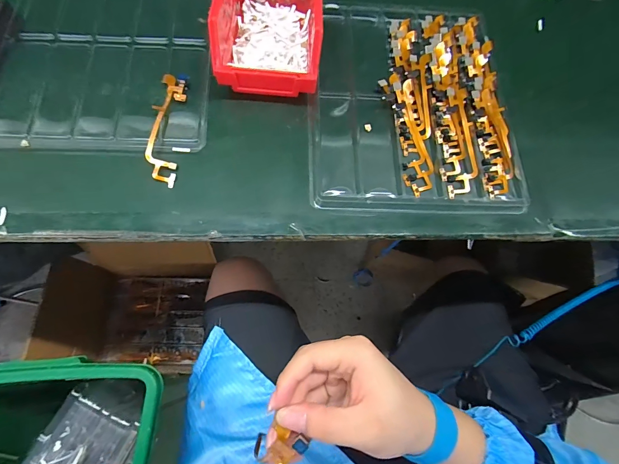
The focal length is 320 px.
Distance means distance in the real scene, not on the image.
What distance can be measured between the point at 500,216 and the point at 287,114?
24.7 cm

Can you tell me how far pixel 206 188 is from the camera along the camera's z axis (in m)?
0.309

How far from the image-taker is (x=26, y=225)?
283mm

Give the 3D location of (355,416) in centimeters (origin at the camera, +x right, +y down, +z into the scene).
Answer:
(3.0, 11.9, 20.8)

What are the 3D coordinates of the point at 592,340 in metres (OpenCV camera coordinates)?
(0.475, 0.183, 0.552)

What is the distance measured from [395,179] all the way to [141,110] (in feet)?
0.909

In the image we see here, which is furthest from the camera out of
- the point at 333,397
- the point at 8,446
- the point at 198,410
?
the point at 8,446

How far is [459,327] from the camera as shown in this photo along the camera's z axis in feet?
1.829

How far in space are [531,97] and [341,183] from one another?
1.386 feet

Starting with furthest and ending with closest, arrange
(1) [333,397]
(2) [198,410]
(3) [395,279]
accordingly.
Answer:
(3) [395,279] → (2) [198,410] → (1) [333,397]

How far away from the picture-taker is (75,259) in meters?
0.710

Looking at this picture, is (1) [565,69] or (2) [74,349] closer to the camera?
(1) [565,69]

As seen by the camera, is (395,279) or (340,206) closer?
(340,206)

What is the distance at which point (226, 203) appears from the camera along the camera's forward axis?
0.998 feet

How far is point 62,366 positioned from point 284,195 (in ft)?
1.125

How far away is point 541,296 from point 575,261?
4.67 inches

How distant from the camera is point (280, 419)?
21.4 centimetres

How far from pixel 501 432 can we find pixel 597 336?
42.1cm

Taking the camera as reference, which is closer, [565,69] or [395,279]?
[565,69]

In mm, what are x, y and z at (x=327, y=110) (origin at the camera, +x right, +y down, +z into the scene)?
(19, -134, 351)

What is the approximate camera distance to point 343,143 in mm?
341

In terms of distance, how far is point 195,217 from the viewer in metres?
0.297

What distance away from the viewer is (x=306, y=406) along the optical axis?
21.2 cm
